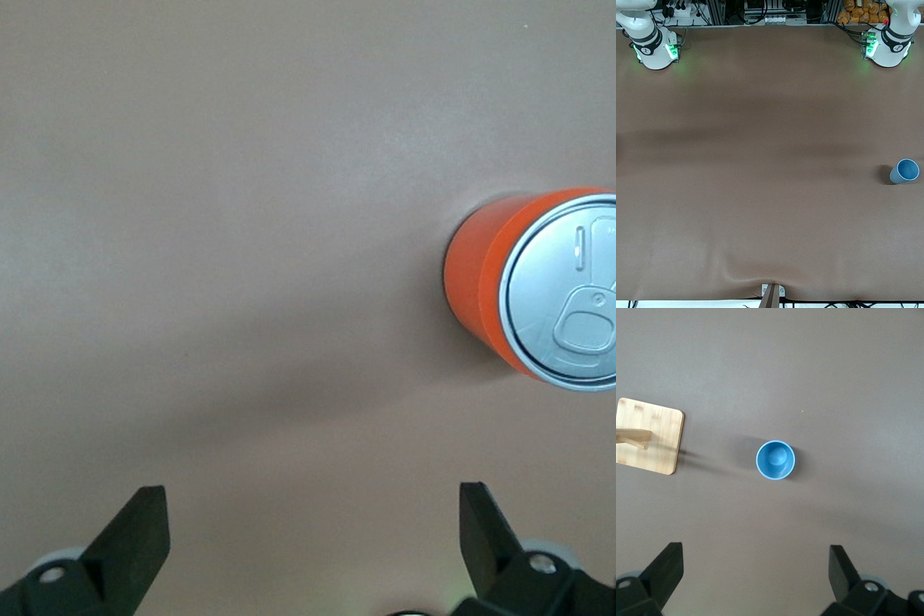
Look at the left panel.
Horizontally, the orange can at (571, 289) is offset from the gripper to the right.
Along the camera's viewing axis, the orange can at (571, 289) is 41.0 cm out.
